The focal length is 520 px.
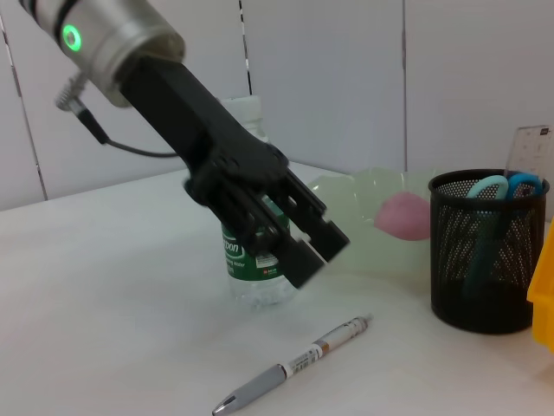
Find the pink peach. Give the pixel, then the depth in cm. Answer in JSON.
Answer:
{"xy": [402, 216], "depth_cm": 52.5}

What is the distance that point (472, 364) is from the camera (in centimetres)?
35.5

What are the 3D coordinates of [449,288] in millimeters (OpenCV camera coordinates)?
(124, 59, 393)

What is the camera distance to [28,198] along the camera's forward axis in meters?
0.853

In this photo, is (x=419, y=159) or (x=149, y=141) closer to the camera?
(x=419, y=159)

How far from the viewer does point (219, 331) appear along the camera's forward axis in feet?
1.384

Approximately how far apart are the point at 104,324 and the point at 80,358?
0.159ft

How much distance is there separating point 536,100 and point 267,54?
51.5 cm

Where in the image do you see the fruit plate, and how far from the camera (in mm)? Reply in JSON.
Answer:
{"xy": [363, 185], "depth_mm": 615}

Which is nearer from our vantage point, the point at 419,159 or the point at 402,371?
the point at 402,371

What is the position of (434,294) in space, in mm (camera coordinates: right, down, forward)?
(119, 67, 414)

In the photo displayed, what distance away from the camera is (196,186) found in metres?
0.317

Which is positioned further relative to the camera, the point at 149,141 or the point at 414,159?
the point at 149,141

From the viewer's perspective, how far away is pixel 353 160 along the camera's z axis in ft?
2.704

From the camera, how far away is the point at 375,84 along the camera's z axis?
74.2 centimetres

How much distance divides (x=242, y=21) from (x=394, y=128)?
41.4 cm

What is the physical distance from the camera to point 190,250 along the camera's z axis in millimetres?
594

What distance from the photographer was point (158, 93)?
1.074 feet

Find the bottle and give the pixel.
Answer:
(254, 261)

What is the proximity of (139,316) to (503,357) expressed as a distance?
0.291 m
